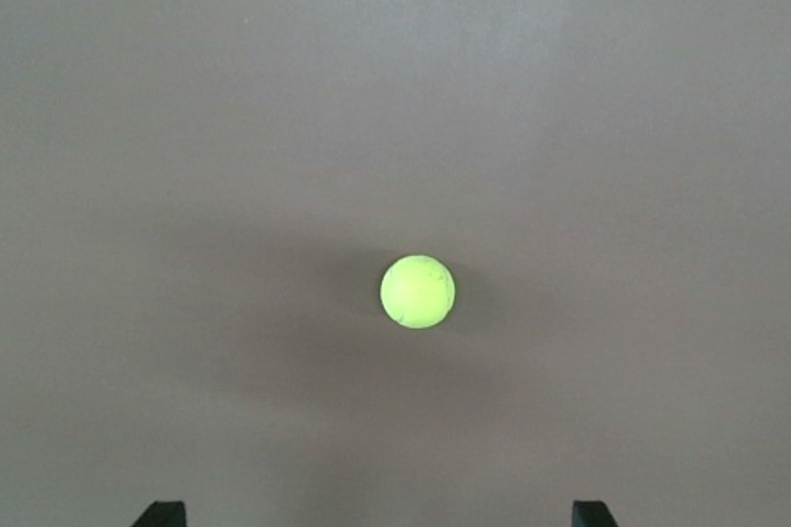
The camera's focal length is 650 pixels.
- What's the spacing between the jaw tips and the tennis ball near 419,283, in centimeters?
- Approximately 40.9 centimeters.
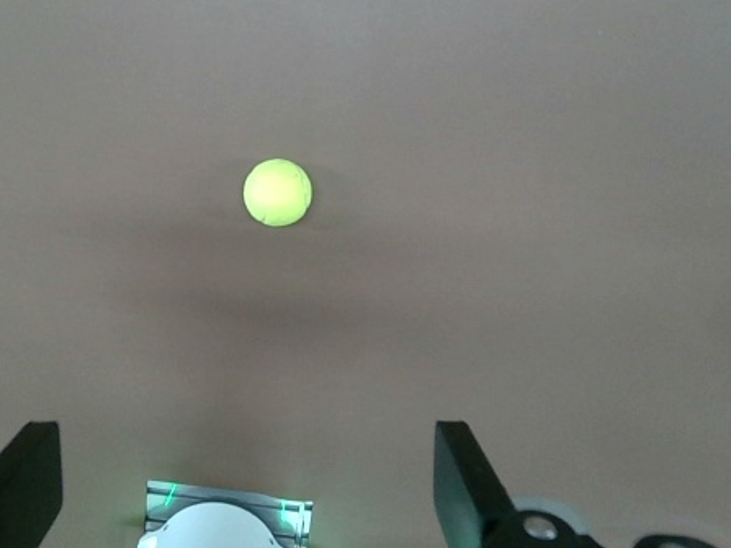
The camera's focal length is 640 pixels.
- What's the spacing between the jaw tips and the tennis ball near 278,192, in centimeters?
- Approximately 44.4 centimeters.
